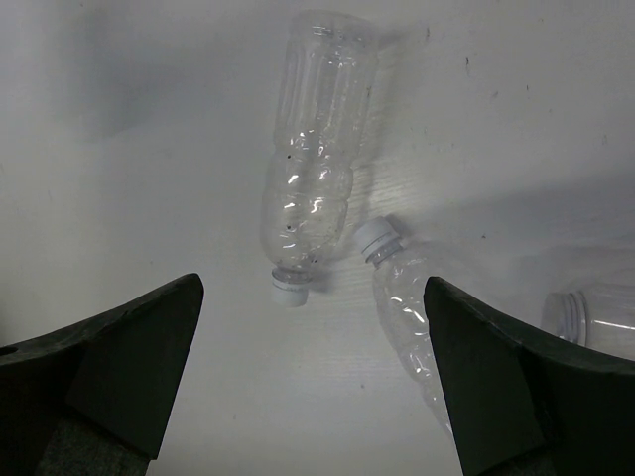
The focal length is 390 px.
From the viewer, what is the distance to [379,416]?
13.08 inches

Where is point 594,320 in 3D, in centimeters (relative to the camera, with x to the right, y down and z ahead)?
(18.1, 5.8, 26.0)

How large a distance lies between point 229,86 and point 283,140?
9.1 centimetres

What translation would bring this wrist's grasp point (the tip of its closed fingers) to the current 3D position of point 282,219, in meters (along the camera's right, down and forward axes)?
(-0.026, -0.030, 0.135)

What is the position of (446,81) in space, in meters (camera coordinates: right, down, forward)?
(0.085, -0.109, 0.274)

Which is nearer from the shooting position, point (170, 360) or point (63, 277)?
point (170, 360)

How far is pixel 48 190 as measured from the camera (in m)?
0.44

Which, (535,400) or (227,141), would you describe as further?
(227,141)

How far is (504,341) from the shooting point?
3.22 inches

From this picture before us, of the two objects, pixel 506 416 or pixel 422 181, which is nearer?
pixel 506 416

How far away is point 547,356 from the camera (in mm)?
71

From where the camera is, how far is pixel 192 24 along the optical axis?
0.34m

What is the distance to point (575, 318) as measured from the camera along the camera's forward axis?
0.22 meters

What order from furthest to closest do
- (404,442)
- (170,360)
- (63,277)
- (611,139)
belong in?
(63,277) > (404,442) > (611,139) > (170,360)

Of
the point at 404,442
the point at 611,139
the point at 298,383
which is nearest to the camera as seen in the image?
the point at 611,139

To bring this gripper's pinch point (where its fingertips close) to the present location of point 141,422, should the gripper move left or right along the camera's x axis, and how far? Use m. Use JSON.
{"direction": "left", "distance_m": 0.045}

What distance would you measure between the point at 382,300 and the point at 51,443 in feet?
0.85

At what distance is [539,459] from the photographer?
0.07 metres

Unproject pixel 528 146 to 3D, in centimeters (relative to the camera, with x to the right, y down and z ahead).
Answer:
(13.7, -6.0, 26.2)

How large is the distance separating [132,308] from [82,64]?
0.39 meters

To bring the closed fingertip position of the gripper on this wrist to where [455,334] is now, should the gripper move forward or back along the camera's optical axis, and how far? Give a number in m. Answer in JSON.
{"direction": "back", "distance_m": 0.041}

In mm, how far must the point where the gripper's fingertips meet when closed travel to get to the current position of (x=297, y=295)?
156

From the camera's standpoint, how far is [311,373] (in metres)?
0.35

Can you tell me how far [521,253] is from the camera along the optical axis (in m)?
0.27

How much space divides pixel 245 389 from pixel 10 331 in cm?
35.5

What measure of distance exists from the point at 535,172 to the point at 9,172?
55.3 cm

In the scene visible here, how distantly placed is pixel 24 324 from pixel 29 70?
30.7 centimetres
